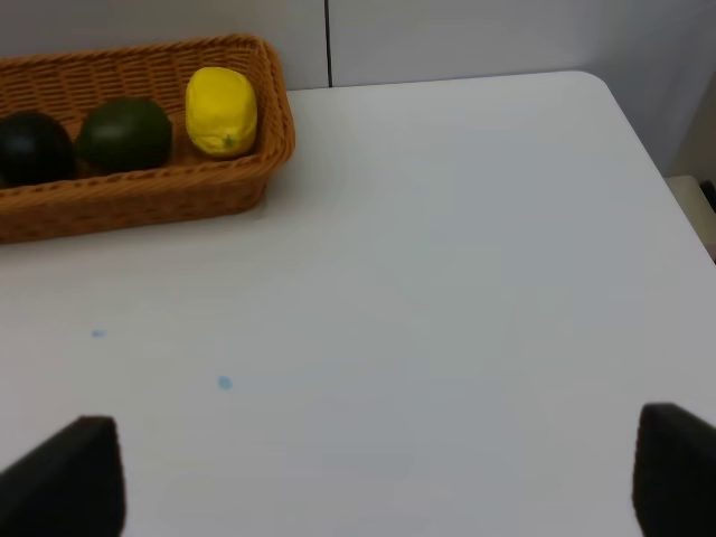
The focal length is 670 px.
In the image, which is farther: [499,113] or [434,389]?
[499,113]

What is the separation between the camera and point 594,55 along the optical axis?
684mm

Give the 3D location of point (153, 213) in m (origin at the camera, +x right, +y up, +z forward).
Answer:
(-0.159, 0.047, 0.530)

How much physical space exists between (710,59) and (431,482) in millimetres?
561

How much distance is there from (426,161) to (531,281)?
6.29 inches

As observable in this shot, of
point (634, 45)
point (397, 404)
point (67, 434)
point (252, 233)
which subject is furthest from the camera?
point (634, 45)

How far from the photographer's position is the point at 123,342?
0.472 metres

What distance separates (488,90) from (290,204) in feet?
0.819

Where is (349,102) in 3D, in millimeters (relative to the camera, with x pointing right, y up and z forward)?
(-7, 169, 667)

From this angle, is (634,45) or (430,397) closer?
(430,397)

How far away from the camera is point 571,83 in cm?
68.0

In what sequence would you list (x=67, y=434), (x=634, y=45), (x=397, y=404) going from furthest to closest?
(x=634, y=45), (x=397, y=404), (x=67, y=434)

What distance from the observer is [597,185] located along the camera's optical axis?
1.880 ft

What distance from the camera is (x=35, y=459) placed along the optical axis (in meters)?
0.098

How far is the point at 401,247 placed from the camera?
0.529 metres

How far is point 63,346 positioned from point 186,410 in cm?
10.8

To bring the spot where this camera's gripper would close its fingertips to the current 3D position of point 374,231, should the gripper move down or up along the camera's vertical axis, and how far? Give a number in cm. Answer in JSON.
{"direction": "up", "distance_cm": 6.5}

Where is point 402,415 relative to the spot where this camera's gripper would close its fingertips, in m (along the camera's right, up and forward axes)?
(0.024, -0.059, 0.308)

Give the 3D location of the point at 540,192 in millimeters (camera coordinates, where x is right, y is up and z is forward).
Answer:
(155, 67, 568)

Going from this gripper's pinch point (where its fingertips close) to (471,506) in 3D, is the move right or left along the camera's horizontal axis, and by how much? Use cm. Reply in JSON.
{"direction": "right", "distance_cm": 6.1}

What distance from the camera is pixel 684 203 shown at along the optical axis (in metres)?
0.795

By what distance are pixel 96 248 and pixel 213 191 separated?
0.105 m

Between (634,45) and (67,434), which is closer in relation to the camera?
(67,434)

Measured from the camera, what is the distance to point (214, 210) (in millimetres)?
545

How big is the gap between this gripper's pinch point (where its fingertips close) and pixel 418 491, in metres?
0.292

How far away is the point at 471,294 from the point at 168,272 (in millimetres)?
230

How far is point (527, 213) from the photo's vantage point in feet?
1.812
